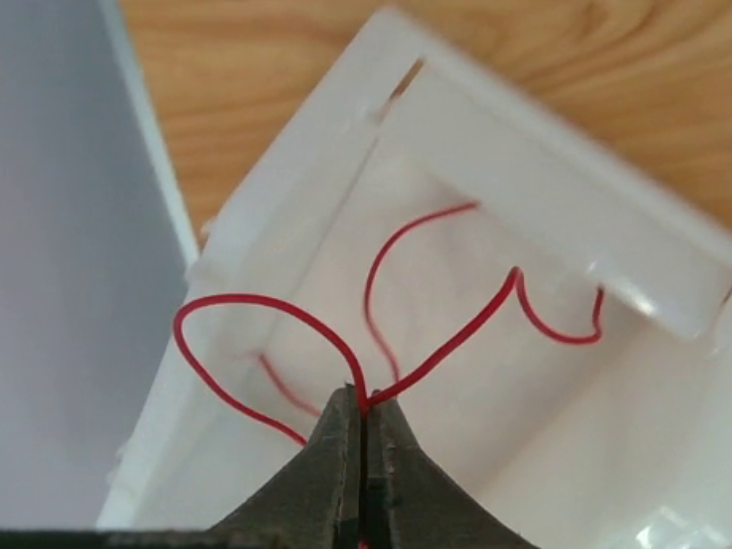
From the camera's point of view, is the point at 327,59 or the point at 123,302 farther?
the point at 123,302

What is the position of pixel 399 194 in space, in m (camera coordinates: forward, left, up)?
(0.217, -0.011, 0.025)

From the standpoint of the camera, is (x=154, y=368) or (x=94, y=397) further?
(x=154, y=368)

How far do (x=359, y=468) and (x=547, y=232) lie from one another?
8.3 cm

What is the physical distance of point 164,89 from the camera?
22.8 centimetres

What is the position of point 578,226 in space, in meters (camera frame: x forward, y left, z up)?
(0.159, -0.049, 0.011)

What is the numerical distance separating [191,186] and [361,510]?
177mm

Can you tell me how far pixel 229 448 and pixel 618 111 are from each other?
7.17 inches

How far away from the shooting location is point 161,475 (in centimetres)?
20.9

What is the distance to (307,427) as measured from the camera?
27.7 centimetres

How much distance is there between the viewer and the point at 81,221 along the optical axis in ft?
0.842

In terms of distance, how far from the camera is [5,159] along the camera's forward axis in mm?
228

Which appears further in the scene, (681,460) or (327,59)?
(327,59)

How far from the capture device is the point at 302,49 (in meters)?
0.207

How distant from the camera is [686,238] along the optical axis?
159 millimetres

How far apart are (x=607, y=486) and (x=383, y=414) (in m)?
0.144

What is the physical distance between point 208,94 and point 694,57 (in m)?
0.141

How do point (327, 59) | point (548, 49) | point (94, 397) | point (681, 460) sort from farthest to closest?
1. point (94, 397)
2. point (327, 59)
3. point (548, 49)
4. point (681, 460)

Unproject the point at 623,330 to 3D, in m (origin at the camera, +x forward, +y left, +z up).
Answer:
(0.215, -0.081, -0.018)

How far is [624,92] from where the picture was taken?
184mm

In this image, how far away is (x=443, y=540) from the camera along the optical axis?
7.2 cm

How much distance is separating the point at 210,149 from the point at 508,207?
0.114m

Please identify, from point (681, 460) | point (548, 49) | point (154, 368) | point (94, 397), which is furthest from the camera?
point (154, 368)
